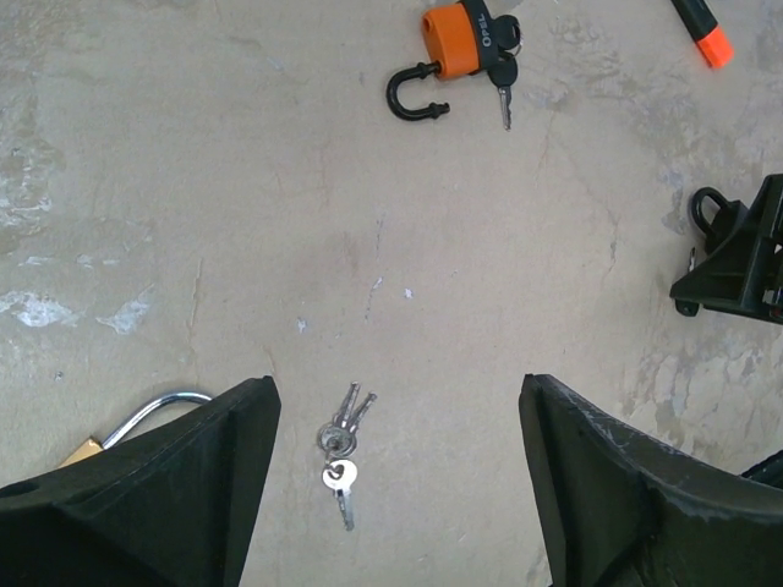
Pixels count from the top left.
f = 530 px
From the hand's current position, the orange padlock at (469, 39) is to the right.
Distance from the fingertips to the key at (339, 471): eighteen centimetres.
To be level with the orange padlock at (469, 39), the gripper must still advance twenty-seven centimetres.
